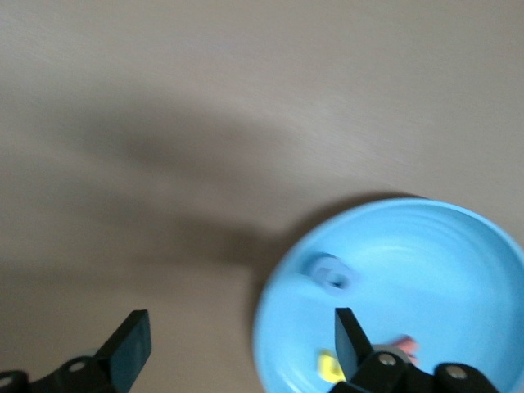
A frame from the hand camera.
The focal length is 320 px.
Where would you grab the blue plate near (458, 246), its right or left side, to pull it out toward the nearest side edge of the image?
right
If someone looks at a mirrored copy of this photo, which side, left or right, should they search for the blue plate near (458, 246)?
left
